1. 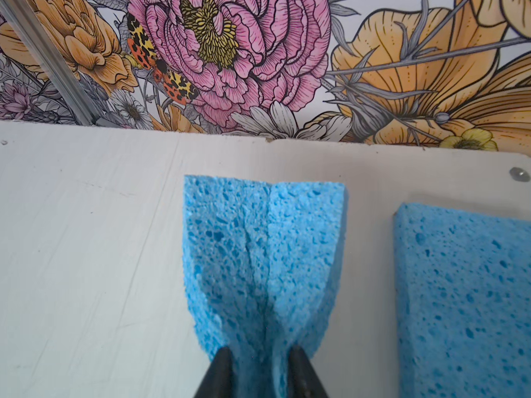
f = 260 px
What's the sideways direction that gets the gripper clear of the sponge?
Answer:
left
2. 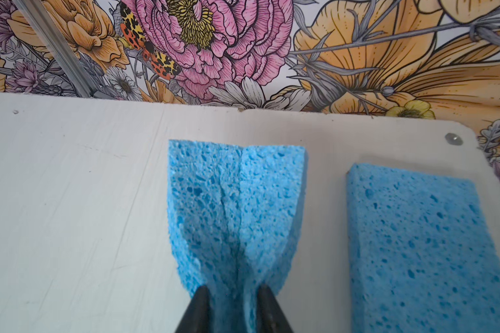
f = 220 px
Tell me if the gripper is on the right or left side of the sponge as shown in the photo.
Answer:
left
